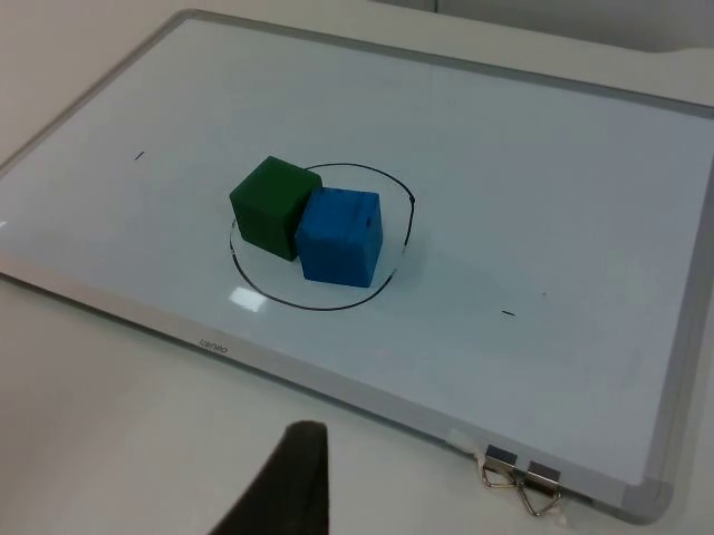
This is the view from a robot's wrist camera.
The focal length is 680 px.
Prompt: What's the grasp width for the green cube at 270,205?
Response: ~5.4 centimeters

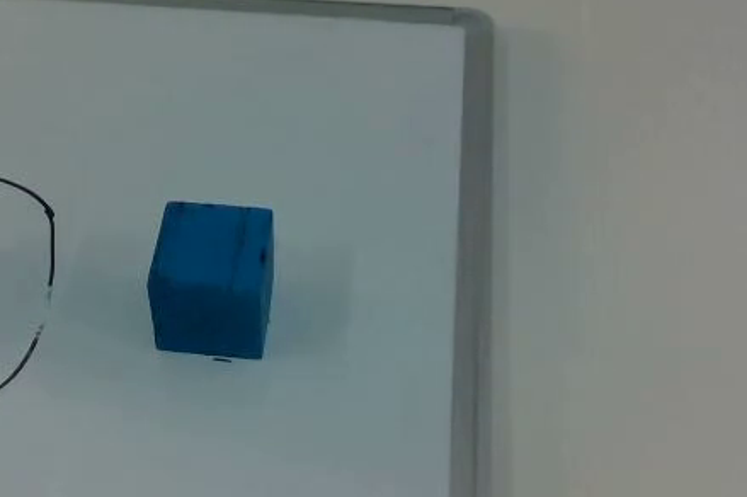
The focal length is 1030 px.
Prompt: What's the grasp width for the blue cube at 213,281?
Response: ~5.3 centimeters

